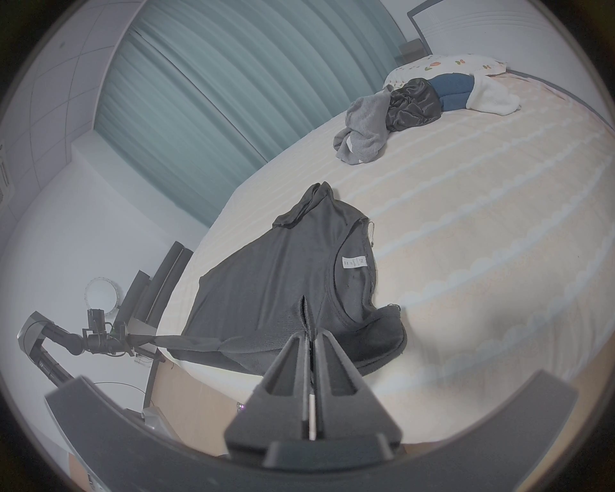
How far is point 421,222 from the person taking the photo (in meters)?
0.196

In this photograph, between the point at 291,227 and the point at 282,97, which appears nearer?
the point at 291,227

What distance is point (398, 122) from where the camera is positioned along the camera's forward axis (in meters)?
0.347

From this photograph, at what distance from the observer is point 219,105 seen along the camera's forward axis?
1.190 metres

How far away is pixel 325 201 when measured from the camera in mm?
347

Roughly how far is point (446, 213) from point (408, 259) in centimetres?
8.3

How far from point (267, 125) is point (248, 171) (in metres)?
0.574

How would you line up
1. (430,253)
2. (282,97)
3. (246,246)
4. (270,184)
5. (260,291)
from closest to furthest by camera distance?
(430,253) → (260,291) → (246,246) → (270,184) → (282,97)

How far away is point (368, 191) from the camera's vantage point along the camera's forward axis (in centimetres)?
29.6

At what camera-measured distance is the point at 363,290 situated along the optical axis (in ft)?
0.623

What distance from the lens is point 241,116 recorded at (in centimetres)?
129.0

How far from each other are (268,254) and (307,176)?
30.1 centimetres

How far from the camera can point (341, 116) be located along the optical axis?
88.1cm

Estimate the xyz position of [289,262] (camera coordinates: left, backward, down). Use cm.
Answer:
(3.4, -31.0, 3.0)

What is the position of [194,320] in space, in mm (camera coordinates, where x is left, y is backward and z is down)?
(343, -419, 223)

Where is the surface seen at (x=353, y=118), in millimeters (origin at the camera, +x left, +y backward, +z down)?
(-122, -363, -338)

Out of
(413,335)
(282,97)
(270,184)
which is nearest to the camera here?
(413,335)

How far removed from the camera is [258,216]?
1.888 ft

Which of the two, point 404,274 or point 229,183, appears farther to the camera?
point 229,183

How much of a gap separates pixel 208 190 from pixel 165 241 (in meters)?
0.946

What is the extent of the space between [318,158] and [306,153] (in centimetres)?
19.7

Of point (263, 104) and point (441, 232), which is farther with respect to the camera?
point (263, 104)

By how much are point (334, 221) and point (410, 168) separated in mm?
177
